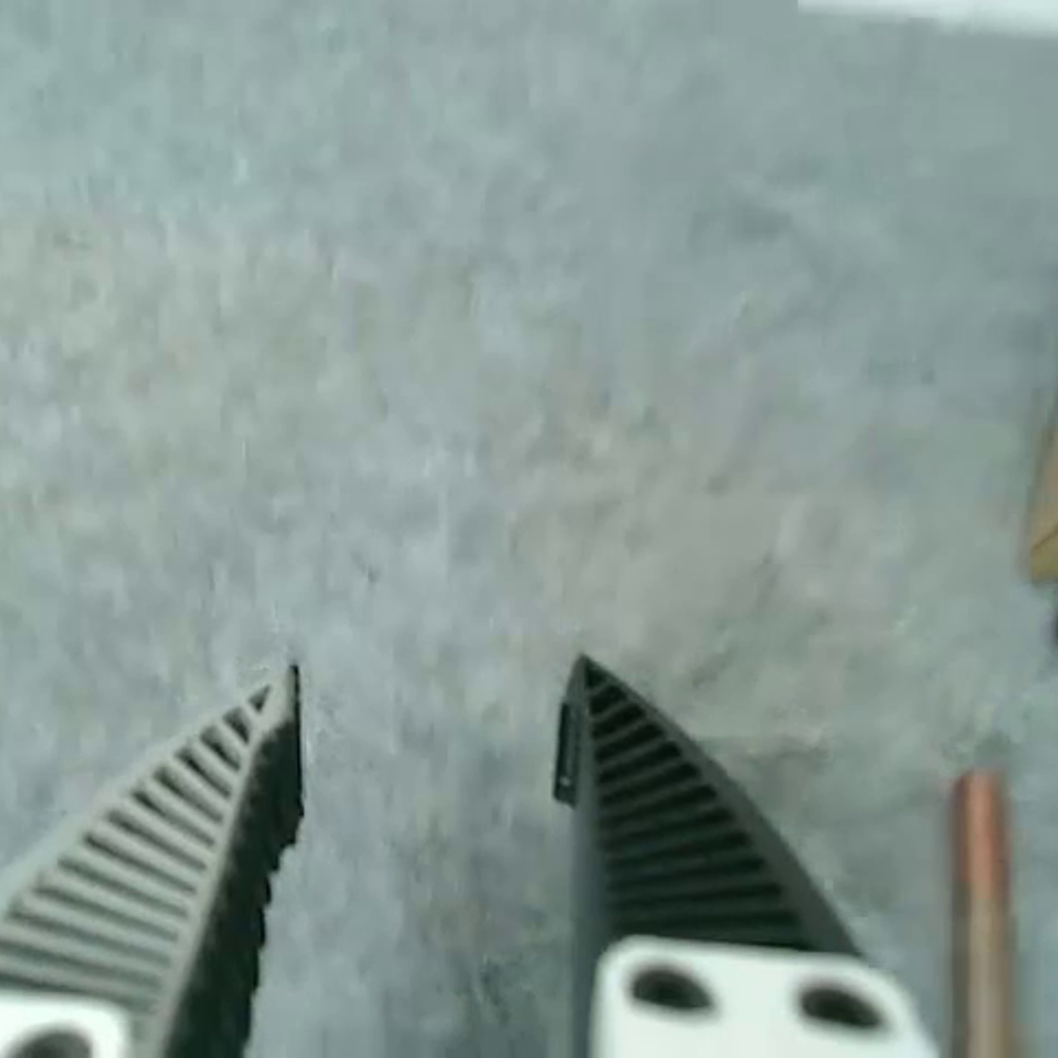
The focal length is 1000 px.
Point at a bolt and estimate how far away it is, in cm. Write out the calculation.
Pixel: (977, 884)
Edges: (953, 913), (1012, 913)
Size in pixels = 1012 - 953 = 59 px
Actual size ~ 1.1 cm
Distance from the camera = focal length * actual size / size in pixels = 1000 * 1.1 / 59 = 18.6 cm
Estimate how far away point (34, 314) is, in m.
0.243
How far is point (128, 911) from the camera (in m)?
0.086
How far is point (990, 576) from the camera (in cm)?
22.9
